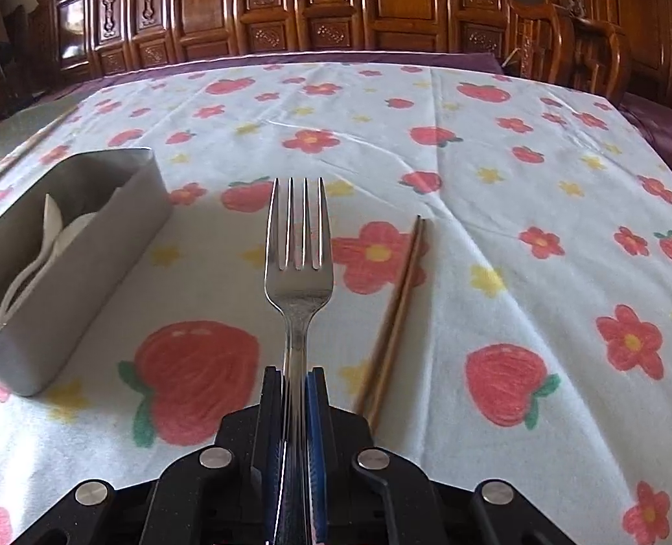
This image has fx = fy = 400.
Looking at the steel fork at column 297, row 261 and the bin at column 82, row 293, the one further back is the bin.
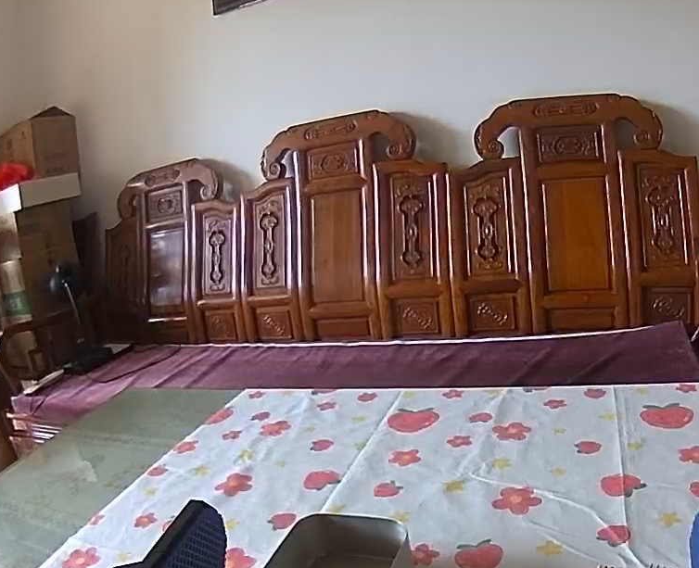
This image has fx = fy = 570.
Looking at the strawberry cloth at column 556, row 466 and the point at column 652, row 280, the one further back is the point at column 652, row 280.
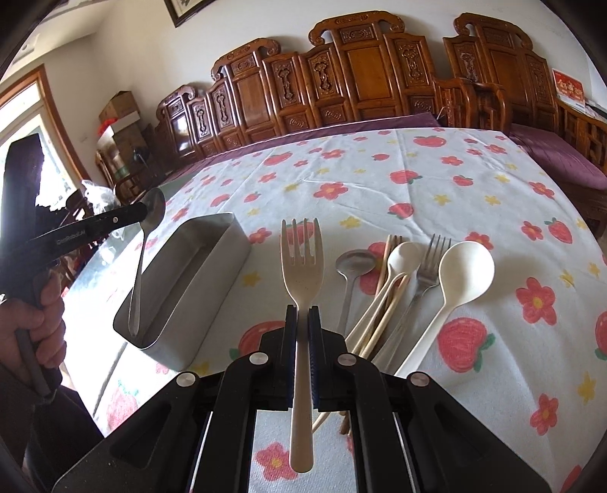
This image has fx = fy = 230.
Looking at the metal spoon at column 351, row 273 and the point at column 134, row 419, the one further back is the metal spoon at column 351, row 273.
